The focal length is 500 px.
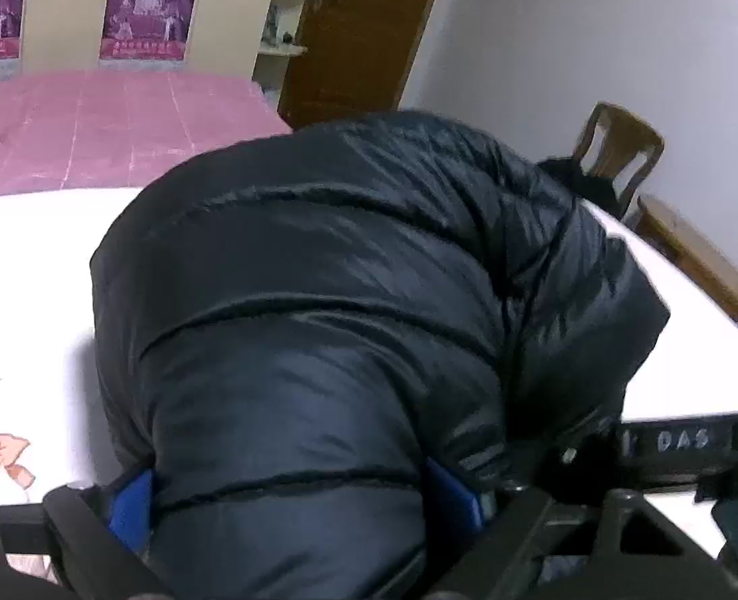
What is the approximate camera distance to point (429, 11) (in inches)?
108.34

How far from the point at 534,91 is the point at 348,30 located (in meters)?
1.082

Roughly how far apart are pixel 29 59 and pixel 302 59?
1488mm

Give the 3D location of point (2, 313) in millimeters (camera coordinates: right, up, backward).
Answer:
(-210, -4, -236)

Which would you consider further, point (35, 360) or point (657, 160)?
point (657, 160)

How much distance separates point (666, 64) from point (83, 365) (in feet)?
7.928

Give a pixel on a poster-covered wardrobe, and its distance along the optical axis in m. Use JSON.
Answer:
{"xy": [151, 7], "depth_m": 1.657}

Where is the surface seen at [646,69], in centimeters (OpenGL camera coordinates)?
(129.1, 105.7, -187.1)

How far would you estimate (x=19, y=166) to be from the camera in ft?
2.705

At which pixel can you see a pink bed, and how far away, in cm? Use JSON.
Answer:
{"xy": [44, 135], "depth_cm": 95.4}

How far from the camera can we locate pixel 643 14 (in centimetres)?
180.2

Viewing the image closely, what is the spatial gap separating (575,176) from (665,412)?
1.839m

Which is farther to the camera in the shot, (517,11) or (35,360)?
(517,11)

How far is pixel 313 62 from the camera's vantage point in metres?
2.631

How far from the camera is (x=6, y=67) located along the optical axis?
1.459 m

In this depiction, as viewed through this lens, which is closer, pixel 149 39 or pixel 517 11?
pixel 149 39

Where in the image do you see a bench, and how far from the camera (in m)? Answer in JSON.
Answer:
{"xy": [704, 264], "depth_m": 1.444}

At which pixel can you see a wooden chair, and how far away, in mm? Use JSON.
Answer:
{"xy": [617, 149], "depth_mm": 1993}

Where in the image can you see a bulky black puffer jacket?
(347, 304)

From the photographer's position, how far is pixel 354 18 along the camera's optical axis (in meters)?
2.565

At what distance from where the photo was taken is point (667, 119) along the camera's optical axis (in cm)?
184.3

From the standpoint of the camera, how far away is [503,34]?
8.284ft
